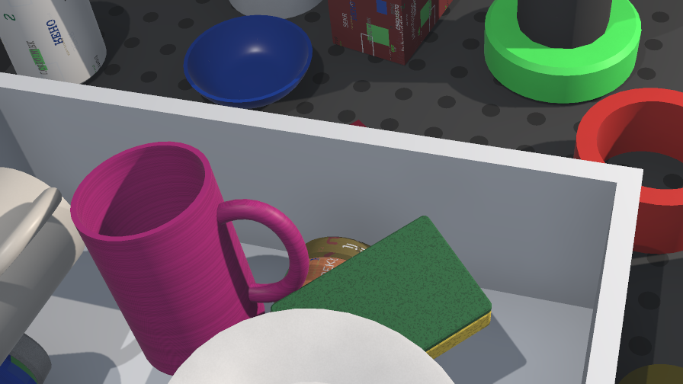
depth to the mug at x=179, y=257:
456 millimeters
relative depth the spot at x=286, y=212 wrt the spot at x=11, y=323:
112 millimeters
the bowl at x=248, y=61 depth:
764 millimeters
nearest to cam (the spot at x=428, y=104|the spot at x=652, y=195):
the spot at x=652, y=195
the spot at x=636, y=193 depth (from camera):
495 millimeters
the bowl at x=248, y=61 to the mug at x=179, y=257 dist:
335 millimeters
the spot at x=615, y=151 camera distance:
667 millimeters
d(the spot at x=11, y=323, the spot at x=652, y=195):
372 millimeters
